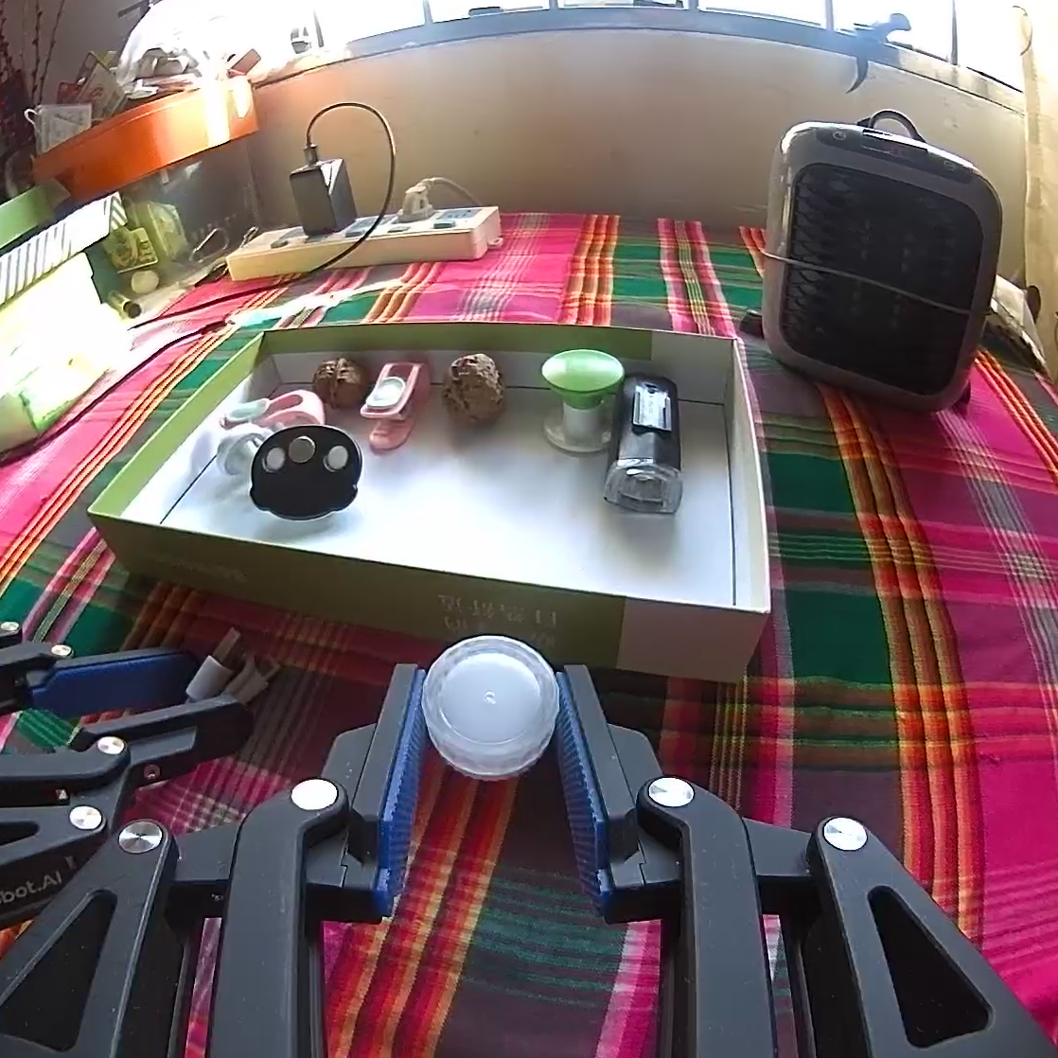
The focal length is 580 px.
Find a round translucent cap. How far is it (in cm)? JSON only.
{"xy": [490, 694], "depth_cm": 11.1}
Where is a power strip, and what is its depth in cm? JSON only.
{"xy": [453, 232], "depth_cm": 40.6}
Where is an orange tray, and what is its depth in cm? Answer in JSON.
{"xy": [169, 130], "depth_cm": 41.8}
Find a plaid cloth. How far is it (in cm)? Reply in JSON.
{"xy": [938, 643], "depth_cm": 15.0}
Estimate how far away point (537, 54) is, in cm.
43.4
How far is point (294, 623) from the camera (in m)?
0.192
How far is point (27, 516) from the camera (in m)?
0.266
